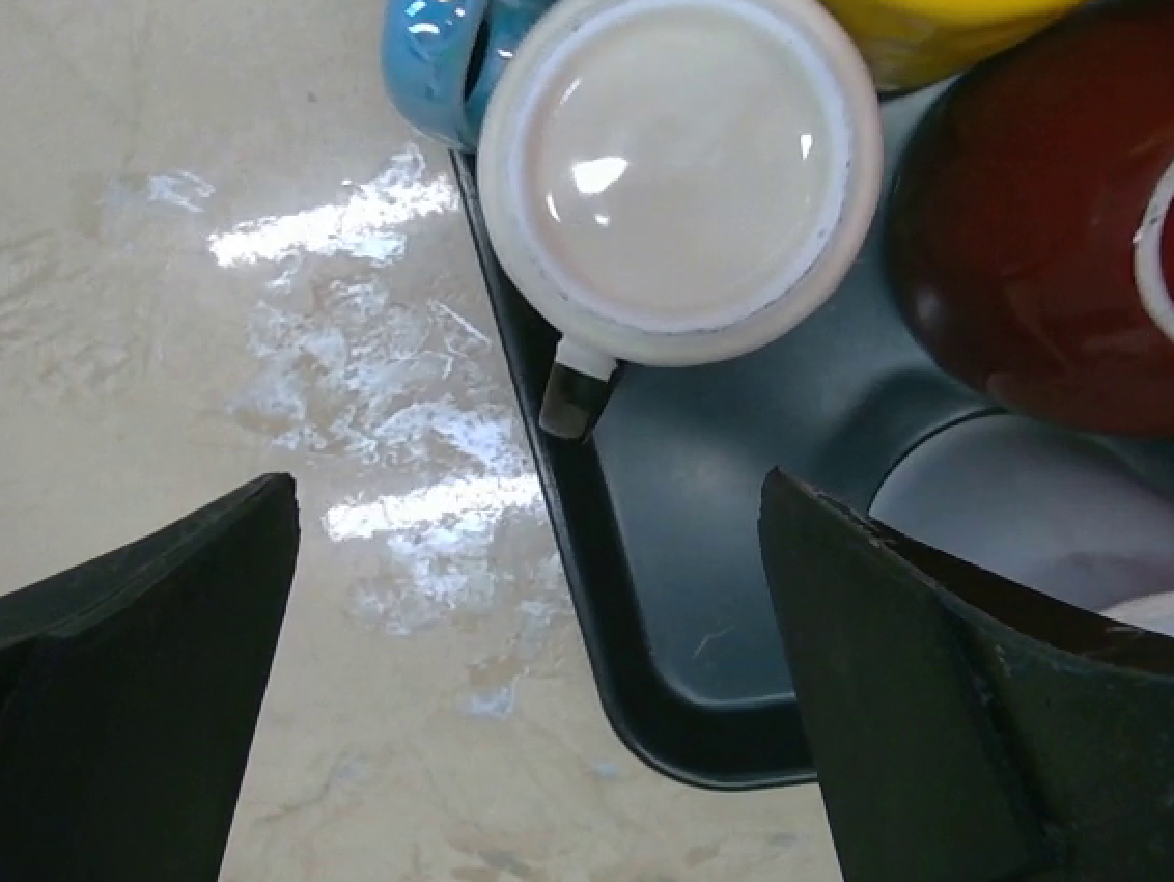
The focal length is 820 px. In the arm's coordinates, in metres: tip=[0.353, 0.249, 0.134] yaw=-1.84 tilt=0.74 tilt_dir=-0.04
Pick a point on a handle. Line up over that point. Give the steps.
Handle: pixel (581, 382)
Spot straight below the gripper: (577, 429)
Offset right in the picture ~ 0.003 m
Offset up in the picture ~ 0.014 m
Picture right, in the arm's axes = (cos(yaw), sin(yaw)) = (cos(-1.84), sin(-1.84)) = (-0.266, -0.964)
Picture up, in the arm's axes = (-sin(yaw), cos(yaw)) = (0.964, -0.266)
Move = offset right * picture right + offset up * picture up = 0.003 * (-0.266, -0.964) + 0.014 * (0.964, -0.266) = (0.013, -0.007) m
Target = tip + move = (0.353, 0.249) + (0.013, -0.007) = (0.366, 0.242) m
Distance to move = sqrt(0.013**2 + (-0.007)**2) = 0.015 m
Lined up to begin with (within 0.02 m)? 0.015 < 0.02, so yes
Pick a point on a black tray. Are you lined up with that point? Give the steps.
Black tray: pixel (654, 503)
Spot straight below the gripper: (577, 429)
Offset right in the picture ~ 0.016 m
Offset up in the picture ~ -0.037 m
Picture right, in the arm's axes = (cos(yaw), sin(yaw)) = (cos(-1.84), sin(-1.84)) = (-0.266, -0.964)
Picture up, in the arm's axes = (-sin(yaw), cos(yaw)) = (0.964, -0.266)
Move = offset right * picture right + offset up * picture up = 0.016 * (-0.266, -0.964) + (-0.037) * (0.964, -0.266) = (-0.040, -0.006) m
Target = tip + move = (0.353, 0.249) + (-0.040, -0.006) = (0.313, 0.243) m
Distance to move = sqrt((-0.040)**2 + (-0.006)**2) = 0.040 m
Lined up (within 0.02 m)? 0.040 >= 0.02, so no
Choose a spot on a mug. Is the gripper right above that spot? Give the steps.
Mug: pixel (681, 150)
Spot straight below the gripper: (577, 429)
Offset right in the picture ~ 0.025 m
Offset up in the picture ~ 0.064 m
Picture right, in the arm's axes = (cos(yaw), sin(yaw)) = (cos(-1.84), sin(-1.84)) = (-0.266, -0.964)
Picture up, in the arm's axes = (-sin(yaw), cos(yaw)) = (0.964, -0.266)
Move = offset right * picture right + offset up * picture up = 0.025 * (-0.266, -0.964) + 0.064 * (0.964, -0.266) = (0.055, -0.041) m
Target = tip + move = (0.353, 0.249) + (0.055, -0.041) = (0.408, 0.208) m
Distance to move = sqrt(0.055**2 + (-0.041)**2) = 0.069 m
Lined up (within 0.02 m)? 0.069 >= 0.02, so no
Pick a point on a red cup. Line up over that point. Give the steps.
Red cup: pixel (1038, 196)
Spot straight below the gripper: (577, 429)
Offset right in the picture ~ 0.102 m
Offset up in the picture ~ 0.057 m
Picture right, in the arm's axes = (cos(yaw), sin(yaw)) = (cos(-1.84), sin(-1.84)) = (-0.266, -0.964)
Picture up, in the arm's axes = (-sin(yaw), cos(yaw)) = (0.964, -0.266)
Move = offset right * picture right + offset up * picture up = 0.102 * (-0.266, -0.964) + 0.057 * (0.964, -0.266) = (0.028, -0.113) m
Target = tip + move = (0.353, 0.249) + (0.028, -0.113) = (0.381, 0.136) m
Distance to move = sqrt(0.028**2 + (-0.113)**2) = 0.116 m
Lined up to begin with (within 0.02 m)? 0.116 >= 0.02, so no
